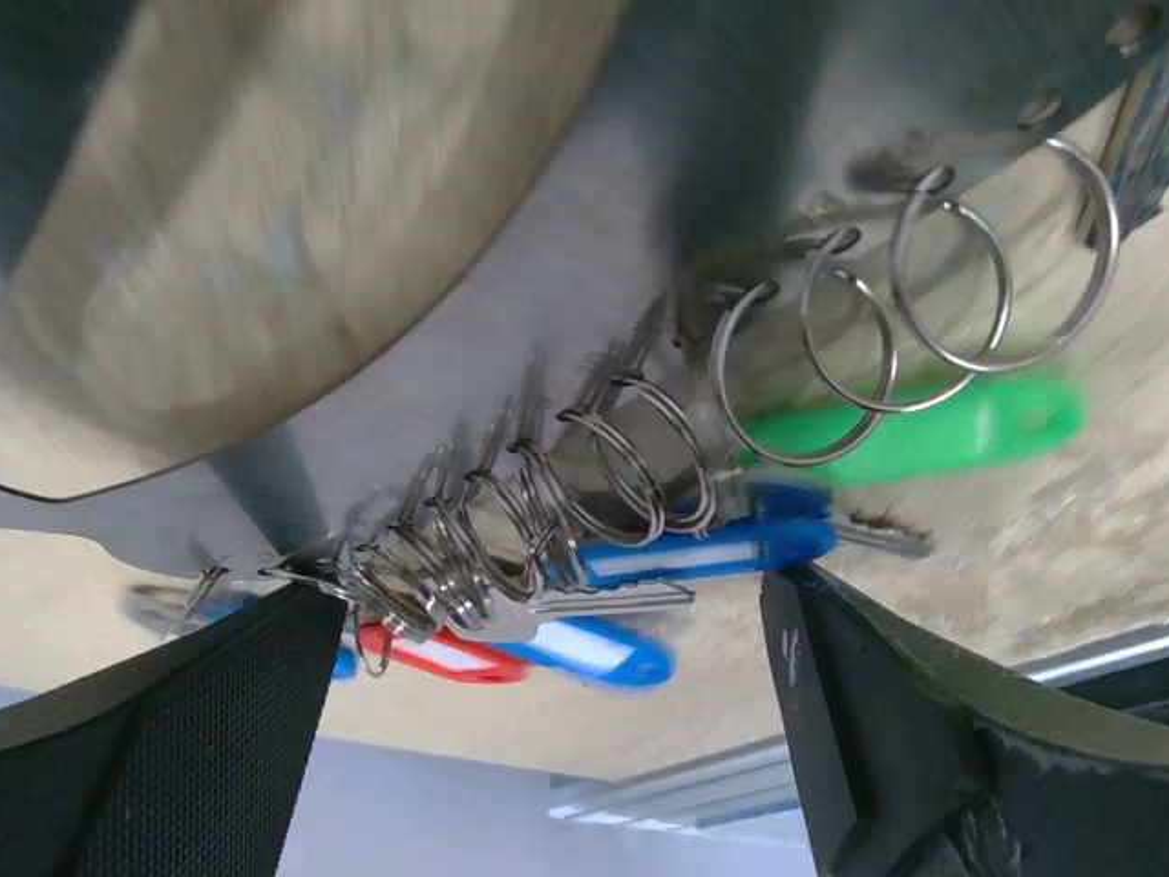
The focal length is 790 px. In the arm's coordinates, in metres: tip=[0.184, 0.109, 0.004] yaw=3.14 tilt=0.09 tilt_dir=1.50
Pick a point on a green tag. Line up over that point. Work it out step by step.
Green tag: pixel (934, 424)
Going straight down, the gripper lands at: (563, 574)
Gap right in the image ~ 0.054 m
Gap up in the image ~ 0.047 m
Image right, in the arm's axes = (cos(yaw), sin(yaw)) = (cos(3.14), sin(3.14)) = (-1.000, 0.002)
Image up, in the arm's axes = (-sin(yaw), cos(yaw)) = (-0.002, -1.000)
Move = gap right * image right + gap up * image up = 0.054 * (-1.000, 0.002) + 0.047 * (-0.002, -1.000) = (-0.054, -0.047) m
Goal = tip + move = (0.184, 0.109) + (-0.054, -0.047) = (0.130, 0.062) m
Length of the move = sqrt((-0.054)**2 + (-0.047)**2) = 0.072 m
Lined up to begin with (within 0.02 m)? 0.072 >= 0.02, so no
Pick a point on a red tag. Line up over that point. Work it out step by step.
Red tag: pixel (450, 653)
Going straight down, the gripper lands at: (563, 574)
Gap right in the image ~ -0.026 m
Gap up in the image ~ -0.035 m
Image right, in the arm's axes = (cos(yaw), sin(yaw)) = (cos(3.14), sin(3.14)) = (-1.000, 0.002)
Image up, in the arm's axes = (-sin(yaw), cos(yaw)) = (-0.002, -1.000)
Move = gap right * image right + gap up * image up = -0.026 * (-1.000, 0.002) + (-0.035) * (-0.002, -1.000) = (0.026, 0.035) m
Goal = tip + move = (0.184, 0.109) + (0.026, 0.035) = (0.210, 0.144) m
Length of the move = sqrt(0.026**2 + 0.035**2) = 0.044 m
Lined up to begin with (within 0.02 m)? 0.044 >= 0.02, so no
